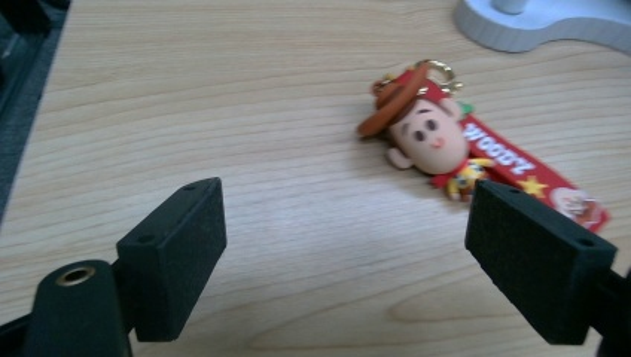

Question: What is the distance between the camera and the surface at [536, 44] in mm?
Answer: 202 mm

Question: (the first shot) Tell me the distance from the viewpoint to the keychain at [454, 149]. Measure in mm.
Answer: 133 mm

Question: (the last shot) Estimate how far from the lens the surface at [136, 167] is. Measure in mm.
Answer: 138 mm

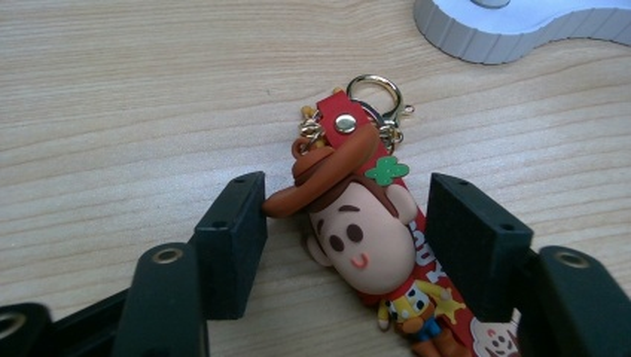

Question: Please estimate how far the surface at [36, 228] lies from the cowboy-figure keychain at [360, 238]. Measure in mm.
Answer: 107 mm

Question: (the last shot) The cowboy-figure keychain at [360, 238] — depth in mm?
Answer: 89 mm

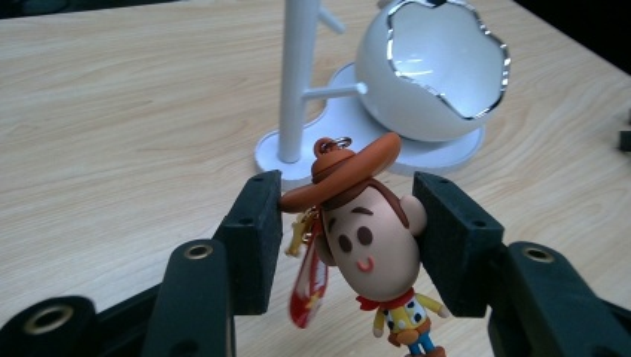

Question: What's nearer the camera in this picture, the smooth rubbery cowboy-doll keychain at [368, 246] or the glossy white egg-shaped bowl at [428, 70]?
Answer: the smooth rubbery cowboy-doll keychain

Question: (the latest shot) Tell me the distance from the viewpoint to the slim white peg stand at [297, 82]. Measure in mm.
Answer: 212 mm

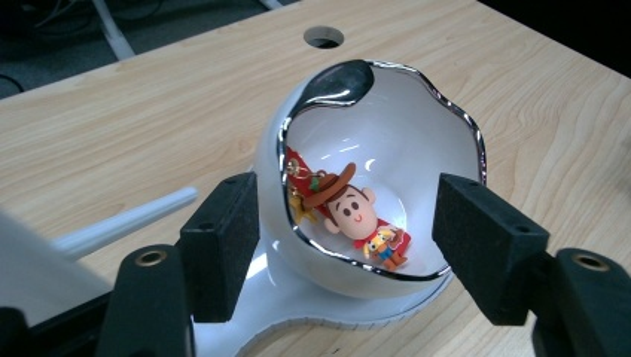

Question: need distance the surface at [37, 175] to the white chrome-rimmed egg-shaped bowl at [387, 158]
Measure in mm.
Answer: 275 mm

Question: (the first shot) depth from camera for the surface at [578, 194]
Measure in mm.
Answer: 131 mm

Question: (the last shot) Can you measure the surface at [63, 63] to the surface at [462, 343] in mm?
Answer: 1677 mm

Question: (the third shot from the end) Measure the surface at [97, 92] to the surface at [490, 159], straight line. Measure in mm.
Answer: 159 mm

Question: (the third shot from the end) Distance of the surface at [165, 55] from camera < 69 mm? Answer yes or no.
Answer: no

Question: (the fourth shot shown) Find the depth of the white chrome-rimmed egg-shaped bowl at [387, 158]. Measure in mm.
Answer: 230 mm

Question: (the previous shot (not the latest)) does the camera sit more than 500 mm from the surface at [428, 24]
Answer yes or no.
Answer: no

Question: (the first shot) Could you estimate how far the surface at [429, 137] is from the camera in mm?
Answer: 133 mm

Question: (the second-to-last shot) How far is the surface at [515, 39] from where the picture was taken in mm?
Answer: 490 mm

